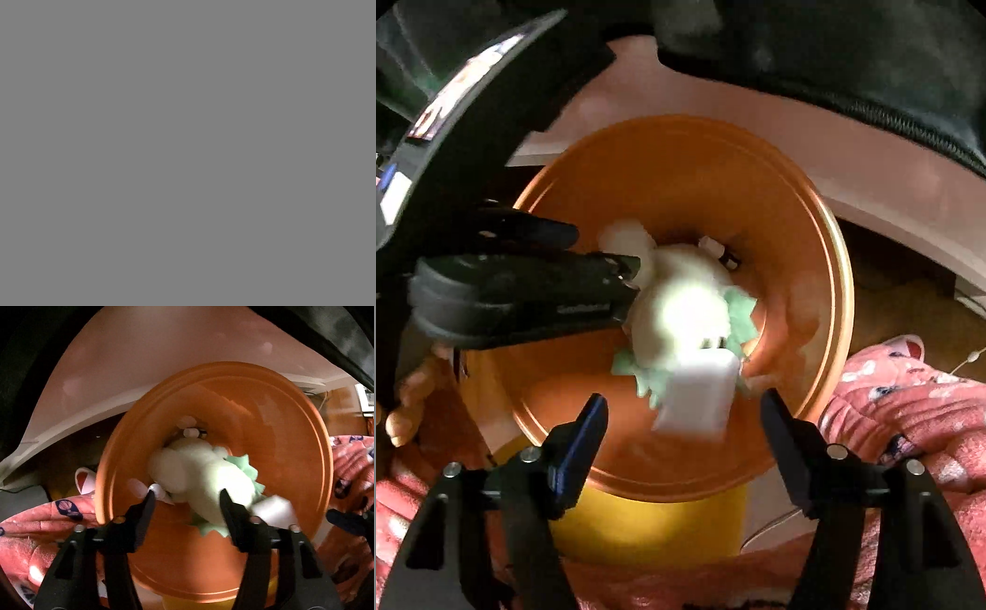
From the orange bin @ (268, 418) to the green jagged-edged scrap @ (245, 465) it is 8.7 cm.
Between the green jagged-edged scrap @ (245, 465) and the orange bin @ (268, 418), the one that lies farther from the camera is the green jagged-edged scrap.
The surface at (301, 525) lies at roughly 12.8 cm from the camera.
